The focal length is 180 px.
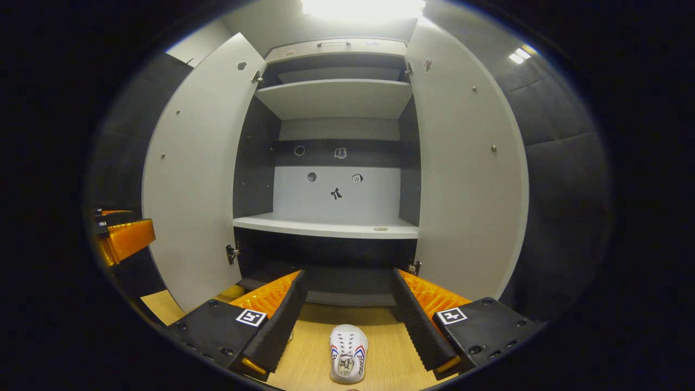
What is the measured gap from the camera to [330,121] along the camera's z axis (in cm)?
62.5

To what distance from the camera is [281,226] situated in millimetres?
374

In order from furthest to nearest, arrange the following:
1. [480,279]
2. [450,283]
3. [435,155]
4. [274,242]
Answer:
[274,242], [435,155], [450,283], [480,279]

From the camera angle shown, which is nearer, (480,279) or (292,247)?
(480,279)

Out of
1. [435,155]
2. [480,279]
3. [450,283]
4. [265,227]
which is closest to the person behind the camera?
[480,279]

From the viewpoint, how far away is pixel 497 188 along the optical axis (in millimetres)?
127

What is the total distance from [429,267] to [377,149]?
1.633ft

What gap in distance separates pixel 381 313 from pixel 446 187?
0.443 m

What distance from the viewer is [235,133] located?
0.350 m

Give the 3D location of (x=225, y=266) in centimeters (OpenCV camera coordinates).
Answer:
(-29.7, 18.1, 31.1)

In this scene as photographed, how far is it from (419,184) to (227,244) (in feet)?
1.673

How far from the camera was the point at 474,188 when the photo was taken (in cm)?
17.2

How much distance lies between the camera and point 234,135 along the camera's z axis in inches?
13.61

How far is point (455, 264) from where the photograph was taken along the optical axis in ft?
0.646

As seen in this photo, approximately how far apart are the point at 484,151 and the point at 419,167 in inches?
10.89

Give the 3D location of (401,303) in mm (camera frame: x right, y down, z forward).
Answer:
(40, 88, 104)

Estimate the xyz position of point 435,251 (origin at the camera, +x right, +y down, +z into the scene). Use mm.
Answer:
(152, 102, 263)

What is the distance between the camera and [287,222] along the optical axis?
43.3 cm

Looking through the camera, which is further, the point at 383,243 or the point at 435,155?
the point at 383,243

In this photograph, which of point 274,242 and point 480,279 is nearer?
point 480,279

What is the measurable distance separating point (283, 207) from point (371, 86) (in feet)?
1.859

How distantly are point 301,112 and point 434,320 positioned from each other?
71.5 cm

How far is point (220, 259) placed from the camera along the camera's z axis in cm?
30.1
